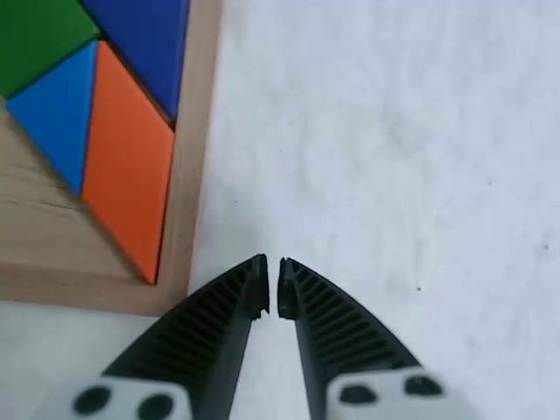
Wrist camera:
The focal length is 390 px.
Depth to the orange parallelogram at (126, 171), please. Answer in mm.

120

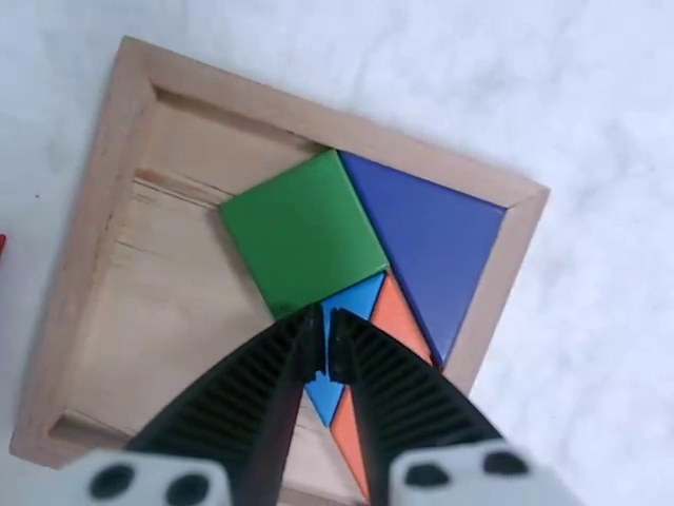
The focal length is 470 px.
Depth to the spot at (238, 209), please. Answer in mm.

126

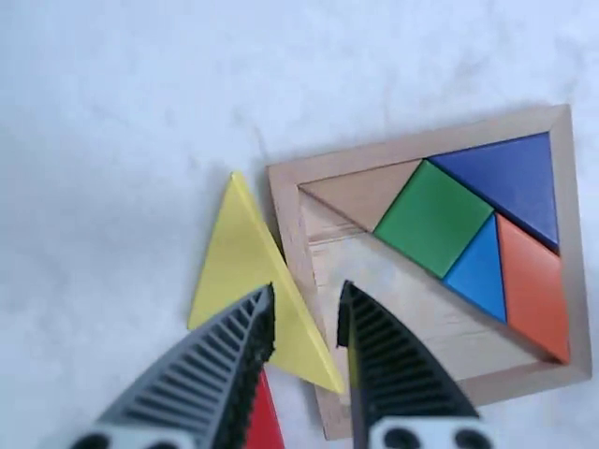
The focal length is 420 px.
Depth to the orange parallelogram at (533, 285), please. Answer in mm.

171

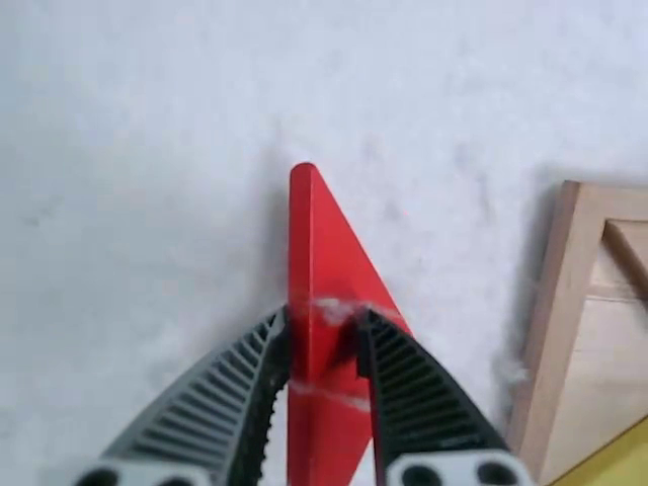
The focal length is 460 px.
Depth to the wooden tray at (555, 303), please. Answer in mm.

132

